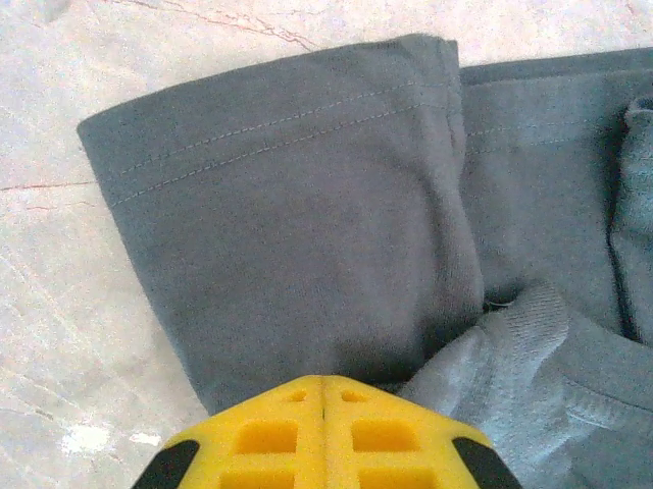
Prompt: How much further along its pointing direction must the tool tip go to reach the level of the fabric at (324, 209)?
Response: 36 mm.

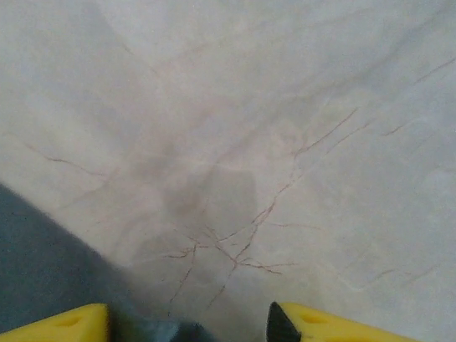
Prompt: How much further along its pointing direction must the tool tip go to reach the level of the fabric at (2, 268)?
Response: 9 mm.

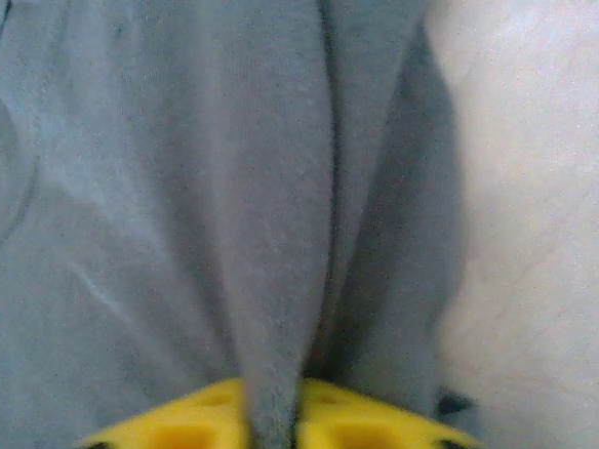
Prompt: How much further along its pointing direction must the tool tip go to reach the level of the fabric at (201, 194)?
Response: 39 mm.

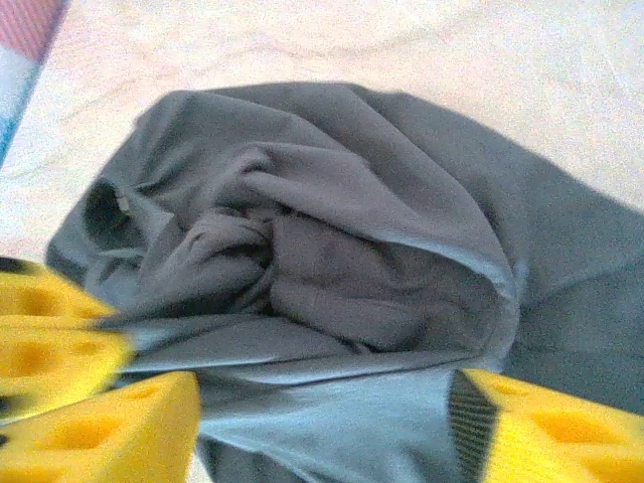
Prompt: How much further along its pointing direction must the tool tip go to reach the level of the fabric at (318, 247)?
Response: 113 mm.

